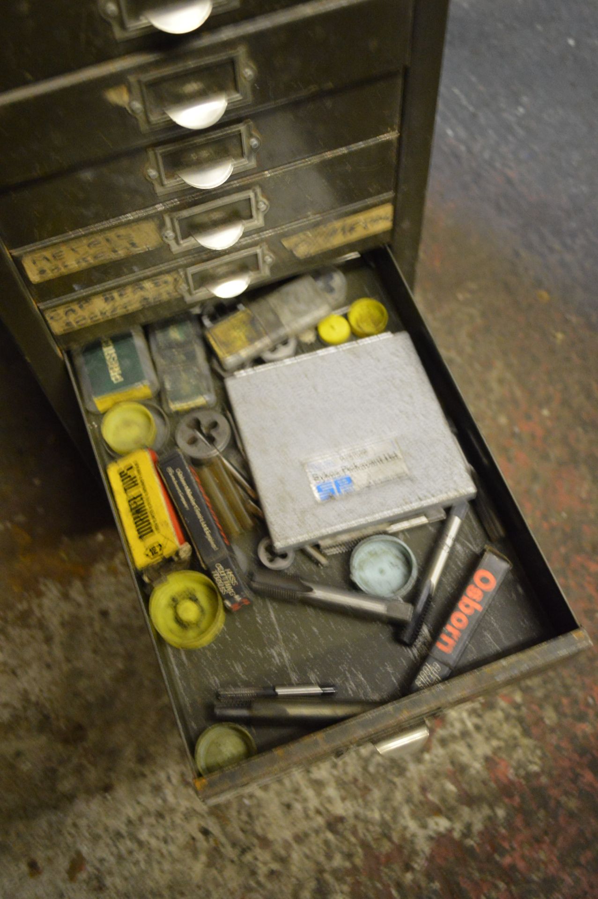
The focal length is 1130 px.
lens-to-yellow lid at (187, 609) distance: 822 millimetres
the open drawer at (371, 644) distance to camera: 830 millimetres
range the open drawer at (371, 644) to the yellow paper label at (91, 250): 352 millimetres
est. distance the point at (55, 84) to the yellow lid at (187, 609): 372 millimetres
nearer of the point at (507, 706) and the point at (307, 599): The point at (307, 599)
